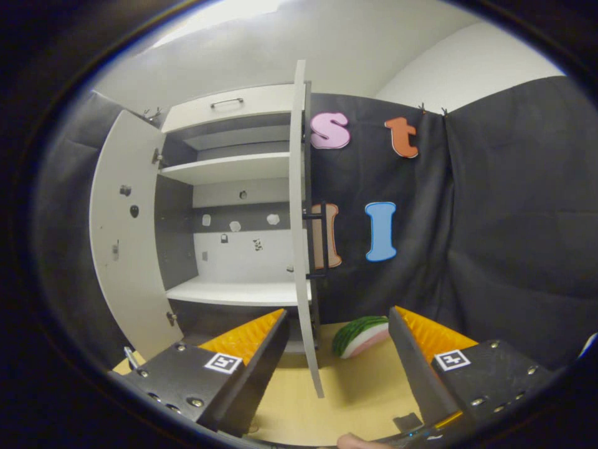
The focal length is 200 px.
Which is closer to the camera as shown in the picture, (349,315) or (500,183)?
(500,183)

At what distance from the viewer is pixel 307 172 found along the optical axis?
1.710 ft

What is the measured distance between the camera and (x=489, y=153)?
1.843 ft

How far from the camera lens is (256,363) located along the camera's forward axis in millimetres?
77

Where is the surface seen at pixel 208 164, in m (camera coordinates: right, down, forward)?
(-0.275, -0.198, 0.529)

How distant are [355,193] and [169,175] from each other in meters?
0.771

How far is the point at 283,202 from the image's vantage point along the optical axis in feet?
2.591

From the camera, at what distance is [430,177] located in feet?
2.779

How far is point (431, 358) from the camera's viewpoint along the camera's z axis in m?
0.061

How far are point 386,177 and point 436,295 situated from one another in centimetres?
84.9

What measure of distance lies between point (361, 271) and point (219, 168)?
2.573ft

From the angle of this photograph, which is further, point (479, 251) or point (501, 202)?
point (479, 251)

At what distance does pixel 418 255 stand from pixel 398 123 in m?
0.820

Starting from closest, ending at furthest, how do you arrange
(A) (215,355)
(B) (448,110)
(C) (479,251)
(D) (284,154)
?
(A) (215,355)
(D) (284,154)
(C) (479,251)
(B) (448,110)

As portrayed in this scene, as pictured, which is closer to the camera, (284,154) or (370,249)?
(284,154)

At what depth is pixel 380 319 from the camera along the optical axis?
694mm

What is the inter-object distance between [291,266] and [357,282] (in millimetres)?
350

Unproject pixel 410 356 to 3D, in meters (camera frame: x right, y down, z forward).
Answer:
(0.057, 0.084, 0.076)

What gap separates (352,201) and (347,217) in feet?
0.277

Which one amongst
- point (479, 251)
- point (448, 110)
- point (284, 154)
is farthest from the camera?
point (448, 110)

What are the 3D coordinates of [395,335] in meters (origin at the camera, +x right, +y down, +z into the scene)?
(0.065, 0.092, 0.112)

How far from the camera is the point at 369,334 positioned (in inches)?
24.59

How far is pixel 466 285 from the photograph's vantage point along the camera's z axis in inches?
28.26
